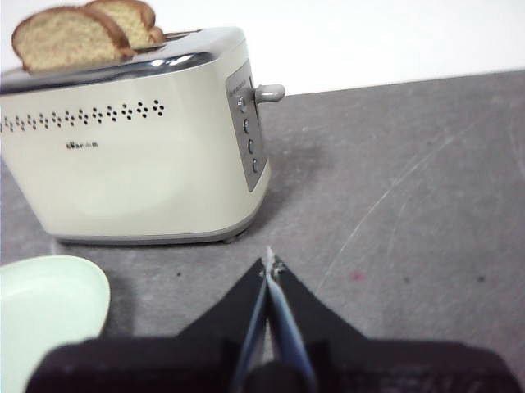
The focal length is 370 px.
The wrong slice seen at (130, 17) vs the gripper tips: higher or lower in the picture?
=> higher
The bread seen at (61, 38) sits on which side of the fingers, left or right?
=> left
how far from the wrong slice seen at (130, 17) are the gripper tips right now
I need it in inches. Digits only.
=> 13
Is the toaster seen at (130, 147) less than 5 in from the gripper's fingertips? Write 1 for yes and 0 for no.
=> 0
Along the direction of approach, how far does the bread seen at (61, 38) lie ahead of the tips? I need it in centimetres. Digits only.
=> 22
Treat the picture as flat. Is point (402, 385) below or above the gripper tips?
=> below
